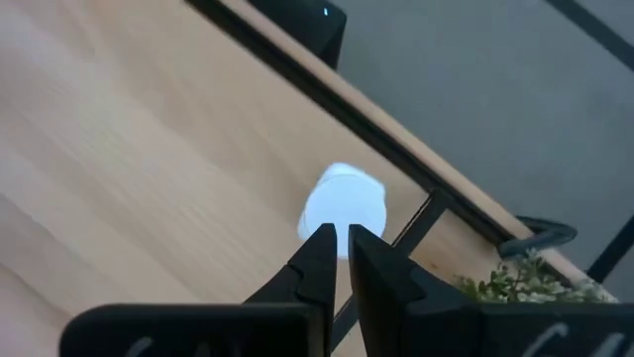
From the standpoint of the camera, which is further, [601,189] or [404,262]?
[601,189]

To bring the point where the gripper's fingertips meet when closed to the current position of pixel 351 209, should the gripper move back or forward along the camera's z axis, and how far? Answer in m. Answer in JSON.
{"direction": "forward", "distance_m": 0.046}

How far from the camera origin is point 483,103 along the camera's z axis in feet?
3.589

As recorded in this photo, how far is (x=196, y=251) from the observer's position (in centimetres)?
23.6

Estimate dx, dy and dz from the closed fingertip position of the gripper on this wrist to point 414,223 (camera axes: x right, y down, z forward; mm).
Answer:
(54, 9, 98)

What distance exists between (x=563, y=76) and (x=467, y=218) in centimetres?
107.1

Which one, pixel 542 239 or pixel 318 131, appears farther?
pixel 542 239

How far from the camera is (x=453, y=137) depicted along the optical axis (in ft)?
3.583

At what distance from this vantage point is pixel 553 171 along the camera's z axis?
108.5cm

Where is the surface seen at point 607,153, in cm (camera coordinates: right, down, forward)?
(100.3, -9.3, 108.5)

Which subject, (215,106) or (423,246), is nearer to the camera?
(215,106)

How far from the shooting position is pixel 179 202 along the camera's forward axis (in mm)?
237

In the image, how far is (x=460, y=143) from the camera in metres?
1.091

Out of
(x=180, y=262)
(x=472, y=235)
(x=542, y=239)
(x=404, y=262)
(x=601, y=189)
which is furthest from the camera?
(x=601, y=189)

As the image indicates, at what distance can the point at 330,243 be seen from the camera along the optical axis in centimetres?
8.7

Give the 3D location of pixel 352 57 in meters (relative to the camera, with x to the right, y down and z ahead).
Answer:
(0.131, -0.424, 1.102)

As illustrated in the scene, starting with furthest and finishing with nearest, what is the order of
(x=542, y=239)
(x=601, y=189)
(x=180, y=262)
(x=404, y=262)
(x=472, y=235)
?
(x=601, y=189) → (x=472, y=235) → (x=542, y=239) → (x=180, y=262) → (x=404, y=262)

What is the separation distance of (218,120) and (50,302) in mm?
346

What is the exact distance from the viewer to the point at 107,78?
23.8cm

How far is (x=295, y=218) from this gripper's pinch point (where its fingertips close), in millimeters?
130

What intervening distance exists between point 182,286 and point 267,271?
0.210 ft

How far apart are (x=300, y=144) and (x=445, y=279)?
0.872ft

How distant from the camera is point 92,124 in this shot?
23.8 cm

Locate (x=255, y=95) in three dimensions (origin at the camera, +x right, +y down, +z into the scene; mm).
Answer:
(-44, -62, 237)

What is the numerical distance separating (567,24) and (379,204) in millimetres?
1377

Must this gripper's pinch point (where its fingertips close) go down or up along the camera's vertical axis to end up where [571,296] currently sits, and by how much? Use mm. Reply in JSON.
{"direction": "down", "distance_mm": 67}

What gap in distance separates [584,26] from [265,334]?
4.984ft
